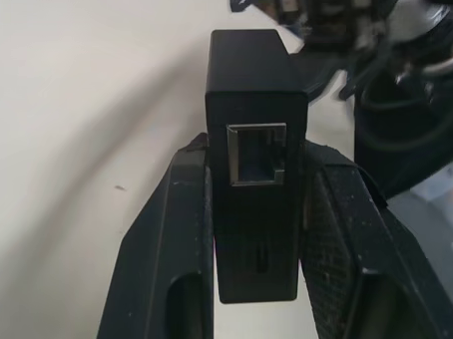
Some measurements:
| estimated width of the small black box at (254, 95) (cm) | 1.9 |
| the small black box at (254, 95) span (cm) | 7.2 |
